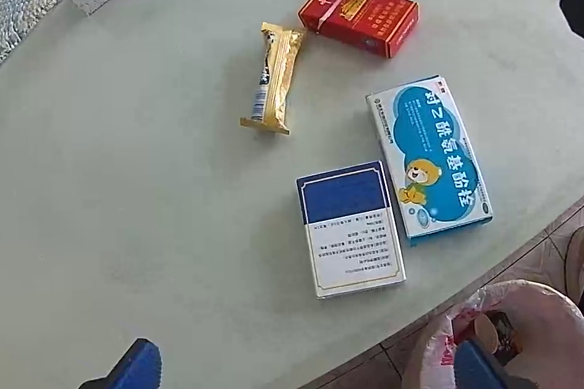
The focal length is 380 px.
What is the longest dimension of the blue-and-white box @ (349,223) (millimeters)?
83 millimeters.
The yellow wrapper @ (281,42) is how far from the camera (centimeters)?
28.1 centimeters.
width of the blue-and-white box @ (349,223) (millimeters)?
59 millimeters.
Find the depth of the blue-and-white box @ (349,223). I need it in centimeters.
24.9 centimeters.
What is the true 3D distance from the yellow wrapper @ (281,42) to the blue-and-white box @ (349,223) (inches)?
6.4 inches.
